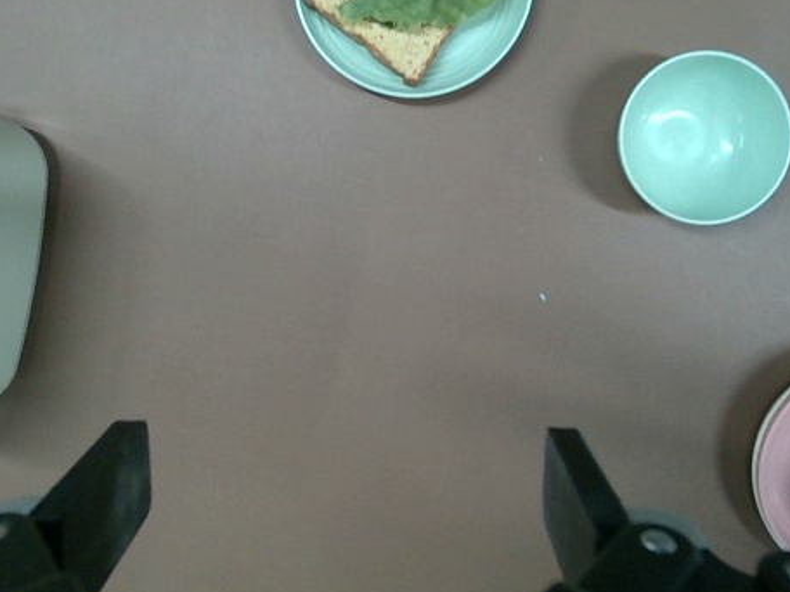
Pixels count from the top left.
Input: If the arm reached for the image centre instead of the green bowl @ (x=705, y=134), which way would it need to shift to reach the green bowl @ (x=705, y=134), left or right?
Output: Right.
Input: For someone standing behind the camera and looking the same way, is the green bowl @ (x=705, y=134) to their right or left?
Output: Right.
